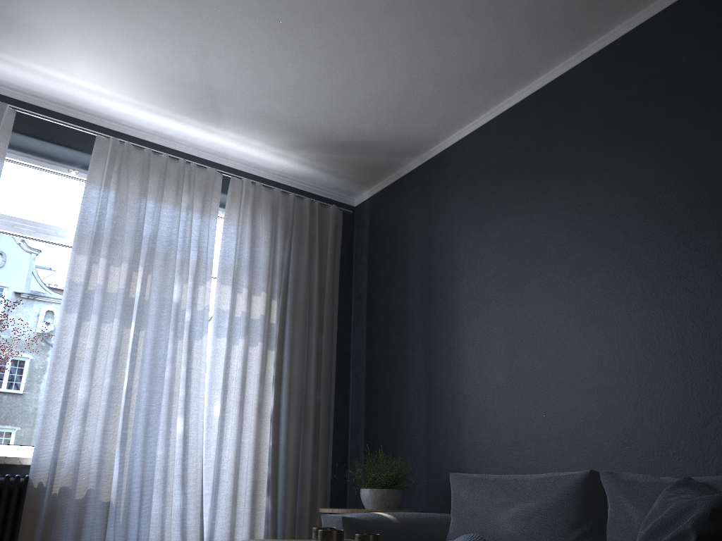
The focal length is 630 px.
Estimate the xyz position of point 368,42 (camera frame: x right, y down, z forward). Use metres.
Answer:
(0.04, -1.29, 3.39)

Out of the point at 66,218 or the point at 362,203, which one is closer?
the point at 66,218

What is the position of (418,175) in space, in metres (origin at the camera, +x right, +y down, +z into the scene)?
(0.41, -0.75, 4.50)

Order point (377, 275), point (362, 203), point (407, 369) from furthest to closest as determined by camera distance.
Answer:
1. point (362, 203)
2. point (377, 275)
3. point (407, 369)

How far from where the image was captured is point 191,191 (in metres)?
4.12

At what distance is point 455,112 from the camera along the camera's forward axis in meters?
3.98

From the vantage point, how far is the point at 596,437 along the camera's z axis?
113 inches

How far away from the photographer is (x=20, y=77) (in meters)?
3.74

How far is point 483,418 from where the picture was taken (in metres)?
3.49

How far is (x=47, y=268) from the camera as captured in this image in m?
3.90

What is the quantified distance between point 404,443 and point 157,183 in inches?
91.0

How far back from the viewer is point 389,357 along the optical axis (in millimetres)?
4342

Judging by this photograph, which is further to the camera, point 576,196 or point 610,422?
point 576,196

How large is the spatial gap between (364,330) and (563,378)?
73.2 inches

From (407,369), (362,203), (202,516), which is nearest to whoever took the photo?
(202,516)

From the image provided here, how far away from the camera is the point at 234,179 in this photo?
436 centimetres

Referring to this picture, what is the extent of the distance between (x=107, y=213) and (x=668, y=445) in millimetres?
3259

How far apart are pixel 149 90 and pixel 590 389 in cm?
304

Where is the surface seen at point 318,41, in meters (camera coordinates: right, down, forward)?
(-0.23, -1.30, 3.39)

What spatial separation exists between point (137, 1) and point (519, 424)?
2909 mm

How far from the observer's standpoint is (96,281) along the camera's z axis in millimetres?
3624

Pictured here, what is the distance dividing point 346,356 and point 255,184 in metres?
1.44

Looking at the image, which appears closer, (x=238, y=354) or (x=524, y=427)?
(x=524, y=427)
